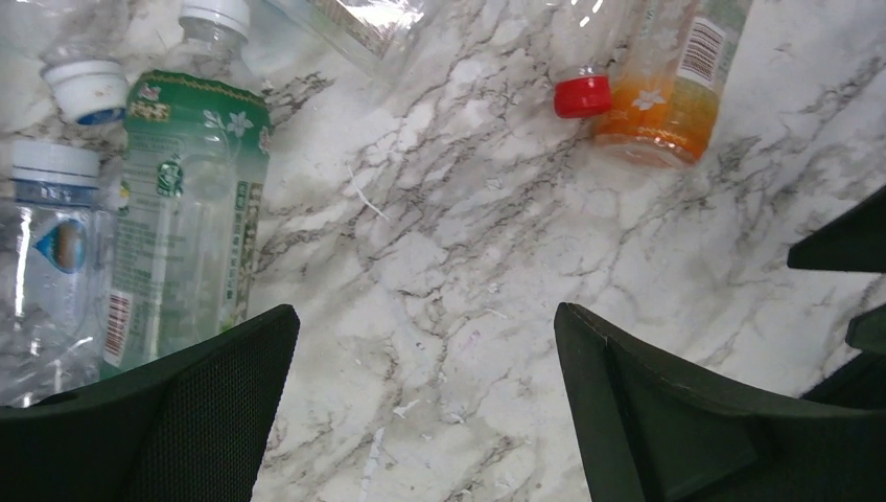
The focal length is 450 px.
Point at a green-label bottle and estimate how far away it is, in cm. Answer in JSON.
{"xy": [197, 119], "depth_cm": 19.7}
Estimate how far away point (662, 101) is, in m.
0.25
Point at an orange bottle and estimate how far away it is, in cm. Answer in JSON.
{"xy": [653, 131], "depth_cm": 25.0}
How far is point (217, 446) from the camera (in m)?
0.10
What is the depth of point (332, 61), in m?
0.27
